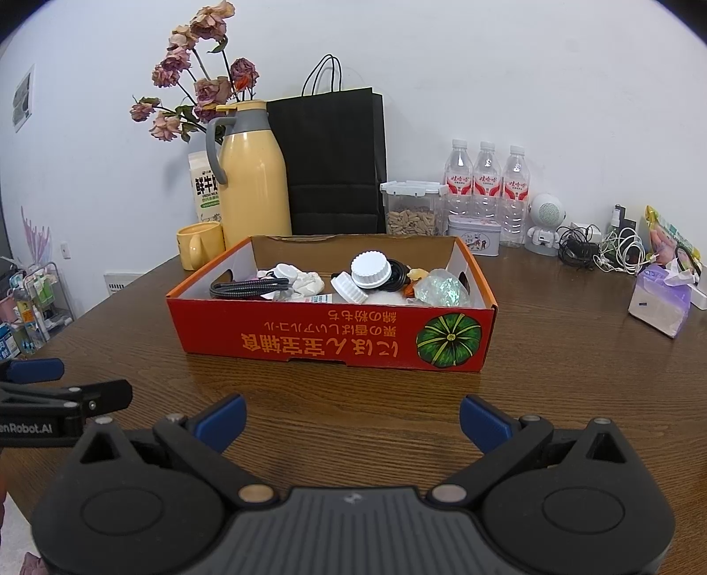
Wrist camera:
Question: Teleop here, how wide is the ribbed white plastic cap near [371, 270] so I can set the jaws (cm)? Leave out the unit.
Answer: 4.1

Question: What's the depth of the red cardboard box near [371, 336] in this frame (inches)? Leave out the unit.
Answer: 11.6

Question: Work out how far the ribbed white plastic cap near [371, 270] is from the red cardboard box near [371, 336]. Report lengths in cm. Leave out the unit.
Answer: 7.3

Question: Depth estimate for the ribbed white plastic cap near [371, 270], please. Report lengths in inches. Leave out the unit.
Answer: 13.0

